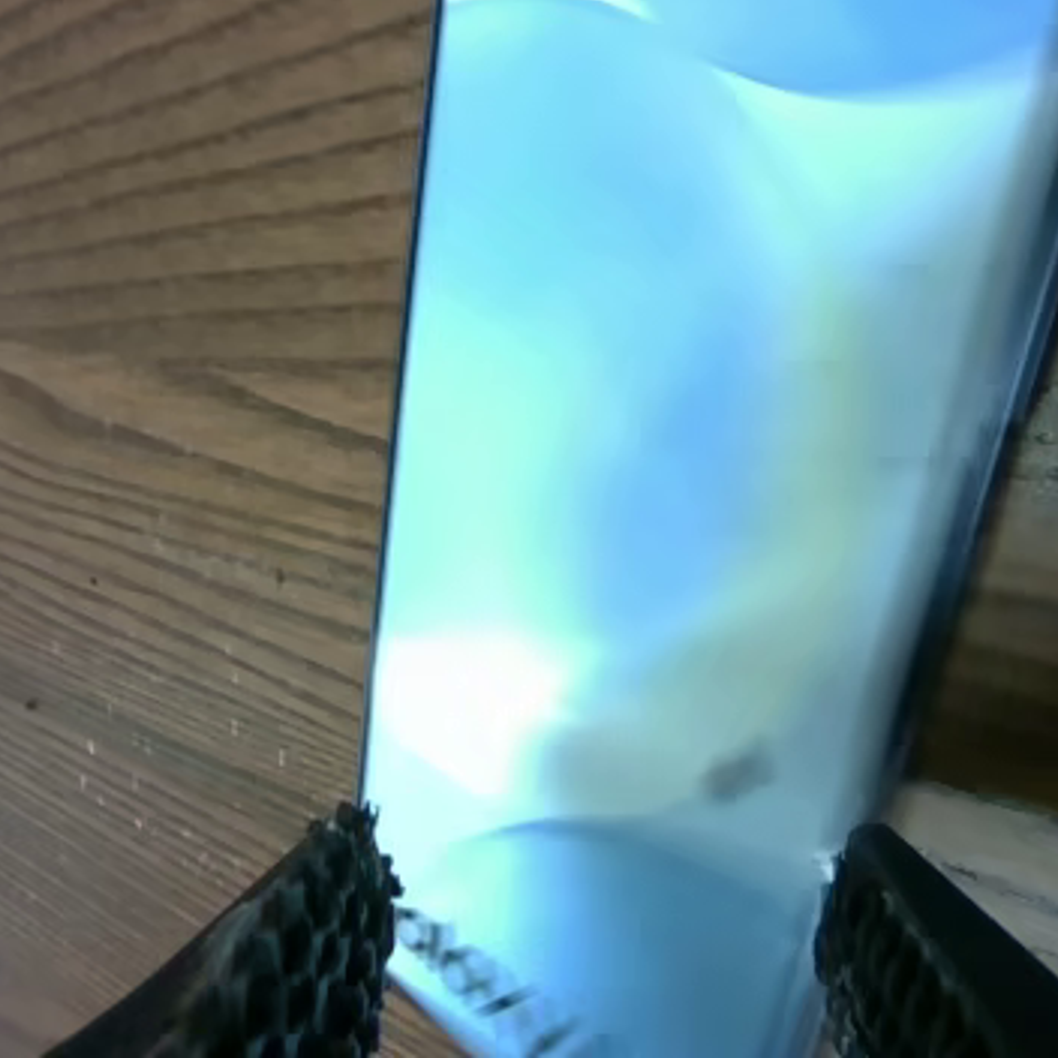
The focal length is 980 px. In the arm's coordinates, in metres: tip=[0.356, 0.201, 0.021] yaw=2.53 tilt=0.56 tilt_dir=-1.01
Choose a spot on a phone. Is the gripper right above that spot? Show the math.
Phone: pixel (755, 160)
Spot straight below the gripper: (729, 774)
Offset right in the picture: about 0.000 m
Offset up in the picture: about 0.068 m
Picture right, in the arm's axes = (cos(yaw), sin(yaw)) = (cos(2.53), sin(2.53)) = (-0.819, 0.574)
Picture up, in the arm's axes = (-sin(yaw), cos(yaw)) = (-0.574, -0.819)
Move = offset right * picture right + offset up * picture up = 0.000 * (-0.819, 0.574) + 0.068 * (-0.574, -0.819) = (-0.039, -0.056) m
New position = tip + move = (0.356, 0.201) + (-0.039, -0.056) = (0.317, 0.145) m
Length of the move = sqrt((-0.039)^2 + (-0.056)^2) = 0.068 m
Lined up (within 0.02 m)? 0.068 >= 0.02, so no
